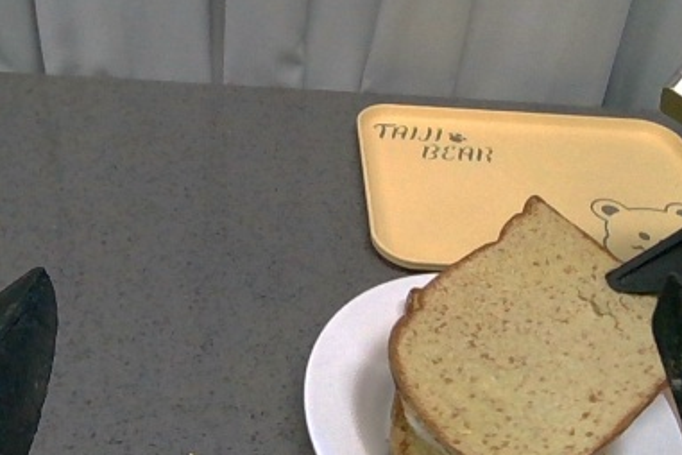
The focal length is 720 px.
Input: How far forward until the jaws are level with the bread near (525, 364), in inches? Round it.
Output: Roughly 7 inches ahead of the tips.
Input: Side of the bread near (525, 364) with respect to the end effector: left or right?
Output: That's right.
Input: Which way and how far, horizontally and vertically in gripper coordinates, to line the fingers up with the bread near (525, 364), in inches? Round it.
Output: Move 4 inches to the right and 8 inches down.
